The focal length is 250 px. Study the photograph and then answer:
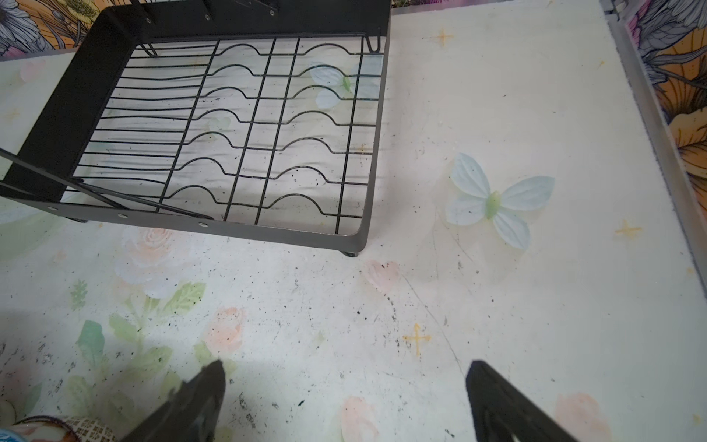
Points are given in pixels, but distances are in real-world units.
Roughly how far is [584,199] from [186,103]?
489 millimetres

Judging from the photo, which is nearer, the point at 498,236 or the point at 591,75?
the point at 498,236

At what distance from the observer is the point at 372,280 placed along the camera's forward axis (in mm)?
259

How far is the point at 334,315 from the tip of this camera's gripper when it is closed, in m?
0.16

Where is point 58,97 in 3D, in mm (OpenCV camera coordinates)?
(-361, -162, 311)

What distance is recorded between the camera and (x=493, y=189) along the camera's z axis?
10.62 inches

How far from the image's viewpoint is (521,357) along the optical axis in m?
0.22

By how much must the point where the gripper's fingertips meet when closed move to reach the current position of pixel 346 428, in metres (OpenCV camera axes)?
(0.001, 0.114, 0.130)

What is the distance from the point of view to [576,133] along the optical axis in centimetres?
27.7

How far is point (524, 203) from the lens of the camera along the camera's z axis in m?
0.26

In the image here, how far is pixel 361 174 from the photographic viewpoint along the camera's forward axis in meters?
0.27

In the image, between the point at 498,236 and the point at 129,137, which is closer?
the point at 498,236

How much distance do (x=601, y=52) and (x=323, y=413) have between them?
498 mm

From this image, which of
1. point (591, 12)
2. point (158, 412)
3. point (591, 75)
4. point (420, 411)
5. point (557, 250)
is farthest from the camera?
point (591, 12)

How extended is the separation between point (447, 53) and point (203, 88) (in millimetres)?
334

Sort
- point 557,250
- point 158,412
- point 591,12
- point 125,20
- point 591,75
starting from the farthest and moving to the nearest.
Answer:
point 125,20
point 591,12
point 591,75
point 557,250
point 158,412

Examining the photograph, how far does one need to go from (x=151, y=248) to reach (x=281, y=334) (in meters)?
0.20

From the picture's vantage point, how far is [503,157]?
27.9cm

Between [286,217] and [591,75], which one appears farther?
[591,75]

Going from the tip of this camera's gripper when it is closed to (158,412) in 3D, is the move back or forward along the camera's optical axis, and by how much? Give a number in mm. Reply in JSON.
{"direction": "back", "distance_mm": 26}

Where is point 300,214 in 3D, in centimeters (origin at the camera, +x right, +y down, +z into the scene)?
(-5.0, -2.0, 26.9)

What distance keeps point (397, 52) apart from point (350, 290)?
31.0 cm

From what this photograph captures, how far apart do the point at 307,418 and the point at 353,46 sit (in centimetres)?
40.9

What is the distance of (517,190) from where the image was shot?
10.49 inches

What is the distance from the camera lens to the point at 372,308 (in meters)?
0.25

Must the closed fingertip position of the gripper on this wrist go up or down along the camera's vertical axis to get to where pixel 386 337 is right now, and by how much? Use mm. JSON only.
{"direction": "down", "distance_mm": 44}

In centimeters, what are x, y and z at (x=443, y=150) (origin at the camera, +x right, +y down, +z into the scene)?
(11.4, -9.2, 29.1)
